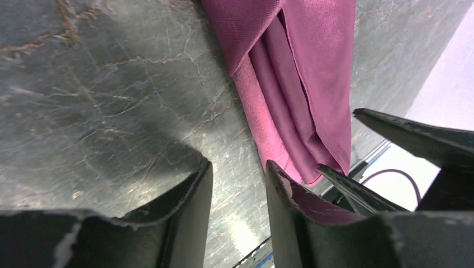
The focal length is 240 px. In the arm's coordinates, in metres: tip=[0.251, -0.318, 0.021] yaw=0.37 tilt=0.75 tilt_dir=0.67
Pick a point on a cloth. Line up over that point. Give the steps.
Cloth: at (285, 39)
Spot straight below the gripper: (224, 154)
Gap right in the image ≈ 0.030 m
Gap up in the image ≈ 0.070 m
Image right, in the arm's axes = (cos(yaw), sin(yaw)) = (cos(0.37), sin(0.37)) = (0.932, 0.362)
Image up, in the arm's axes = (-sin(yaw), cos(yaw)) = (-0.362, 0.932)
Move = gap right · image right + gap up · image up = 0.030 · (0.932, 0.362) + 0.070 · (-0.362, 0.932) = (0.003, 0.076) m
Goal = tip + move = (0.251, -0.318) + (0.003, 0.076) = (0.254, -0.242) m
Distance to move = √(0.003² + 0.076²) = 0.076 m
Lined up already (within 0.02 m)? 0.076 ≥ 0.02, so no
